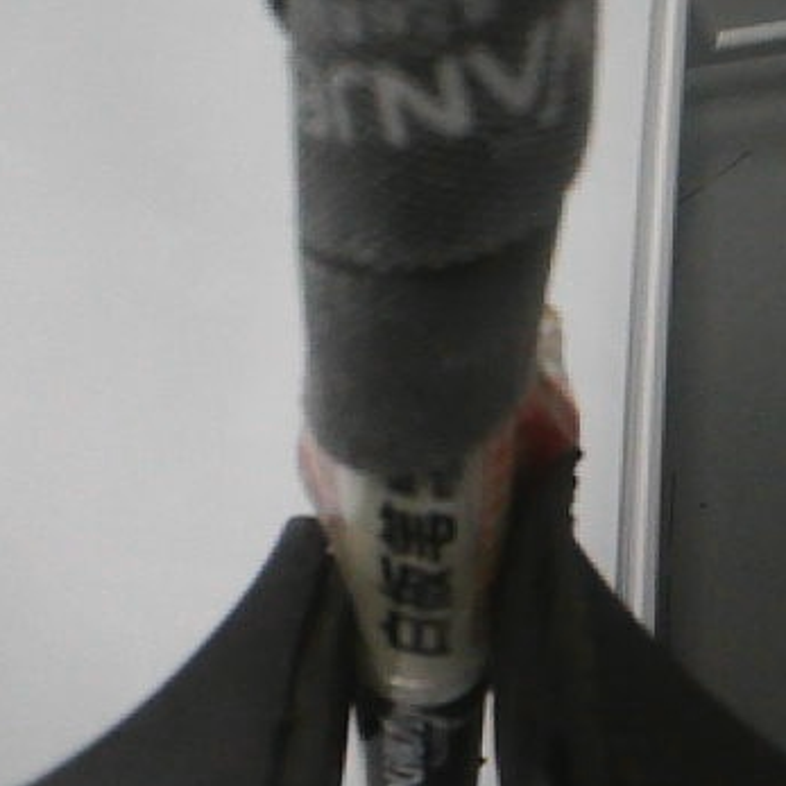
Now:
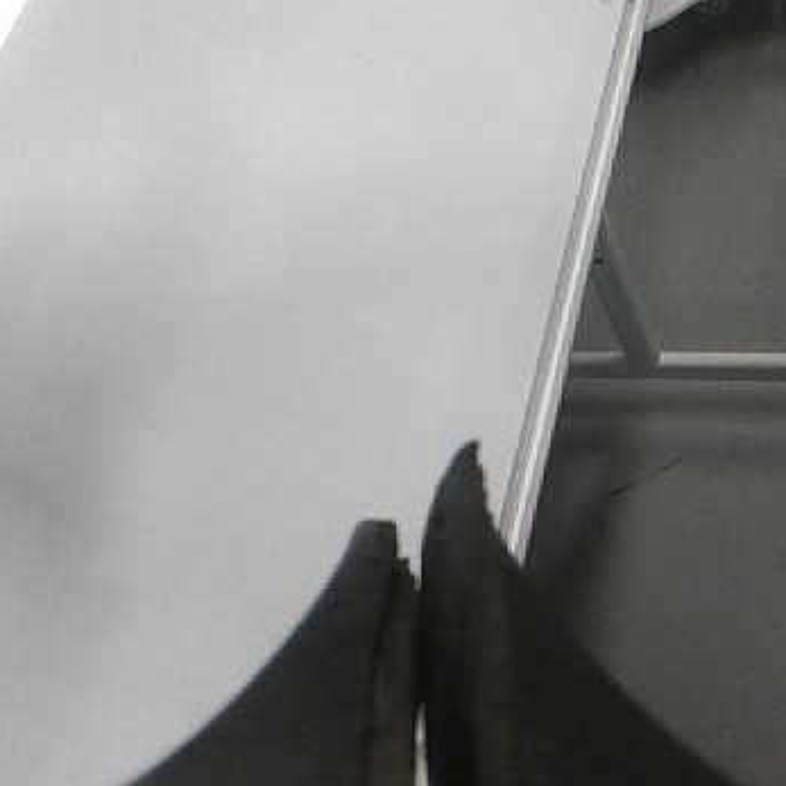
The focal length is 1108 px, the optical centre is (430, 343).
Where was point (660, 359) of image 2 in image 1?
[717, 40]
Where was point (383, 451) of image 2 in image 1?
hidden
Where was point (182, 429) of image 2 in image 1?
[218, 337]
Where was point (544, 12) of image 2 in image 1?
out of view
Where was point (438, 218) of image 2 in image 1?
out of view
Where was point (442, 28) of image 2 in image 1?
out of view
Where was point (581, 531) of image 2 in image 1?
hidden
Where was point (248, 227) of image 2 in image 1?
[242, 27]
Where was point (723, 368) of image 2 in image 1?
out of view
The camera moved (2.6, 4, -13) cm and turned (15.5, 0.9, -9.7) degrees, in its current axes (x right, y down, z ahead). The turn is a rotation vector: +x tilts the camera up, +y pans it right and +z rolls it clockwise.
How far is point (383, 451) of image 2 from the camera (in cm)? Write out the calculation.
Match in image 1: hidden, so can't triangulate
Estimated depth ≈ 49.8 cm
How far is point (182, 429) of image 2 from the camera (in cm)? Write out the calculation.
Match in image 1: (218, 337)
Lens distortion: small
Without the rotation = (218, 337) rotated by (-15.5, -0.9, 9.7) degrees = (171, 604)
Shift in y = 604 − 429 = 175 px
Pixels from centre = 604 − 343 = 261 px
Depth = (focal length × move down − pixels from centre × move ahead) ÷ shift = (1108 × 4 − 261 × (-13)) ÷ 175 = (4432 − (-3393)) ÷ 175 = 7825 ÷ 175 = 44.7 cm
